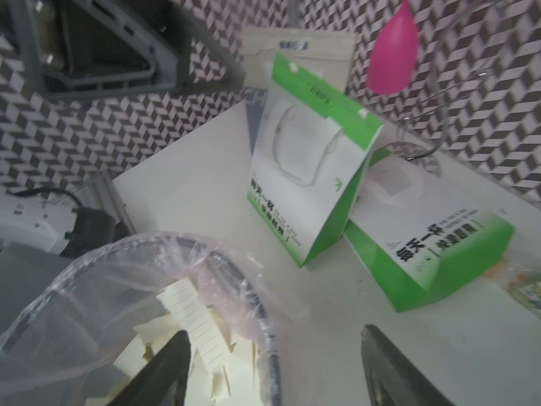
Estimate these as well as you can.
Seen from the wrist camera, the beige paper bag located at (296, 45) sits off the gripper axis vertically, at 14.4 cm up.
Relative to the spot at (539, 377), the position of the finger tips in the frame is higher.
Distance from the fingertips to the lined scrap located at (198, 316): 20.4 cm.
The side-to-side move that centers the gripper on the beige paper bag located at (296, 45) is 5.2 cm right.
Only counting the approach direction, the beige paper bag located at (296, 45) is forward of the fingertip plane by 36.2 cm.
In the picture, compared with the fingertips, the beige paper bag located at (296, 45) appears higher.
